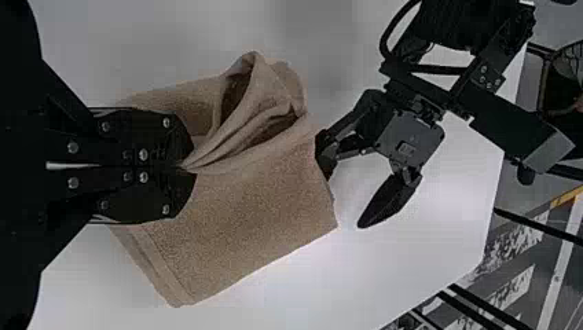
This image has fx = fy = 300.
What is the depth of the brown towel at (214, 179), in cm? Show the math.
True size ≈ 18.6 cm
Endpoints: (180, 86), (249, 273)
Size in the image = √((249 − 180)² + (273 − 86)²) = 199 px
Distance = focal length × true size / size in the image = 300 × 18.6 / 199 = 28.0 cm
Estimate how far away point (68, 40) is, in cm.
21.5
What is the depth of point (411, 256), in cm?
53.8
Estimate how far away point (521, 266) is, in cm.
331.4
